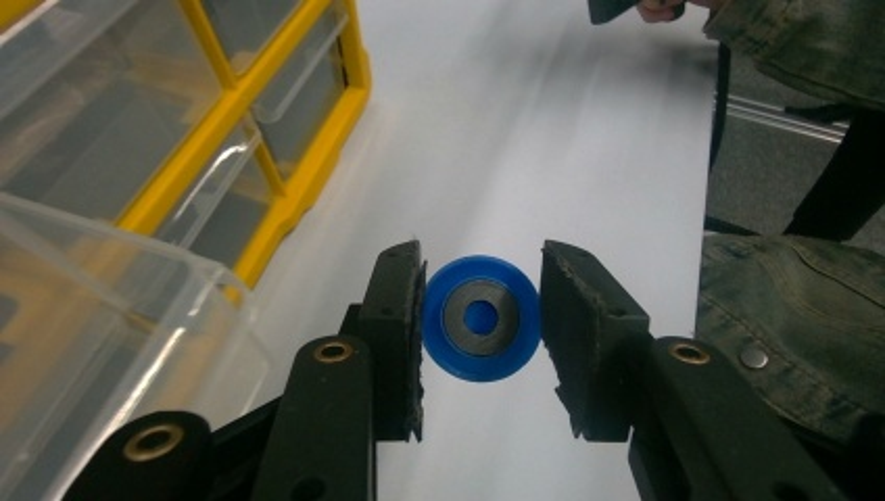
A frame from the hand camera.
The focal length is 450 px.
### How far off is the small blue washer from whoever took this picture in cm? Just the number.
8.9

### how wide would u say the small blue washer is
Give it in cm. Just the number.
2.2

